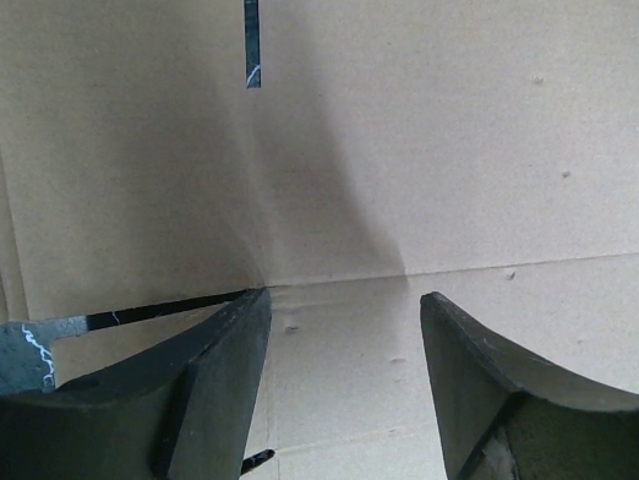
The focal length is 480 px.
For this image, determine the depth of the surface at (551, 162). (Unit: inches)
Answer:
About 6.5in from the camera.
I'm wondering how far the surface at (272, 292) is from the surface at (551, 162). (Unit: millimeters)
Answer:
It's about 108mm.
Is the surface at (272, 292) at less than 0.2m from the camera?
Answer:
Yes.
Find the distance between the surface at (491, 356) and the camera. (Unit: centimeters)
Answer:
I'd say 9.0cm.
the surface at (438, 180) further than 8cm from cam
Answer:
Yes.
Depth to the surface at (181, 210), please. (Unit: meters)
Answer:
I'd estimate 0.136m.
